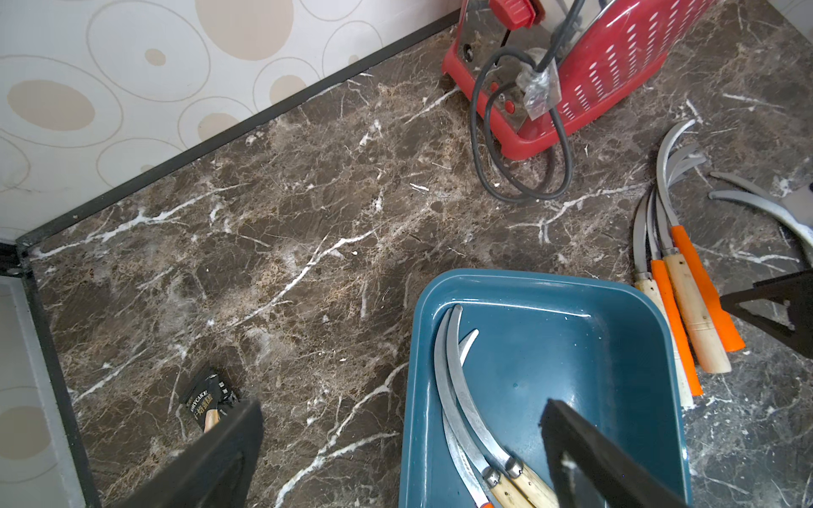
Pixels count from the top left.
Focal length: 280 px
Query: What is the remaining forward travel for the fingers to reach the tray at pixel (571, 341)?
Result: 0.193 m
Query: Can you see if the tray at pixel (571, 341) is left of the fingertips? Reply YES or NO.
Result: NO
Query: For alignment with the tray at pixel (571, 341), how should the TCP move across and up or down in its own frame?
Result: 0.199 m right, then 0.150 m down
